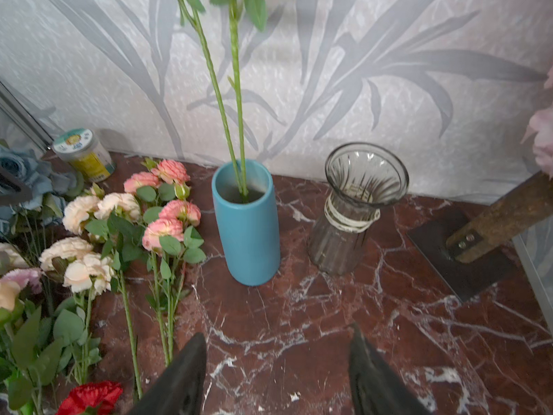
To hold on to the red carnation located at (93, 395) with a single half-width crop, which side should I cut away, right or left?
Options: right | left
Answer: right
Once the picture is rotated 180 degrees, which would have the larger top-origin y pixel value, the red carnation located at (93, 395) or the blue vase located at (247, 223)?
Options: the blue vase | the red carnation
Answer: the blue vase
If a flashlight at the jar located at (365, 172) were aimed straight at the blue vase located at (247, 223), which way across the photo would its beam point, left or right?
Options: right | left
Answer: left
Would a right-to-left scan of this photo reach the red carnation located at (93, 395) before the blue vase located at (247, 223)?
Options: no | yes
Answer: no
